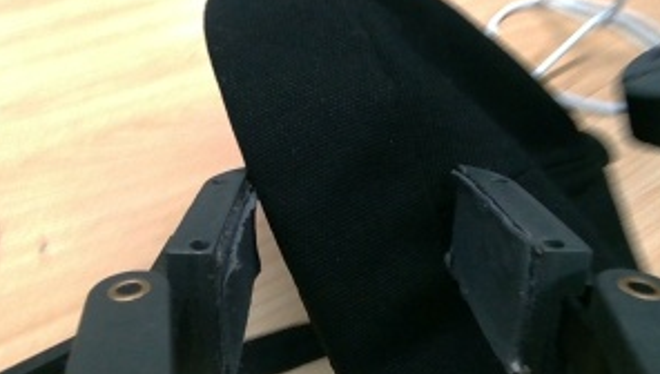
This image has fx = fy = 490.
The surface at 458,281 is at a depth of 0.10 meters.
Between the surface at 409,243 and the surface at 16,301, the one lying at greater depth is the surface at 16,301.
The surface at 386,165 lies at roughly 0.10 meters from the camera.
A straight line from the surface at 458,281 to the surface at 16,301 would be 0.20 meters long.
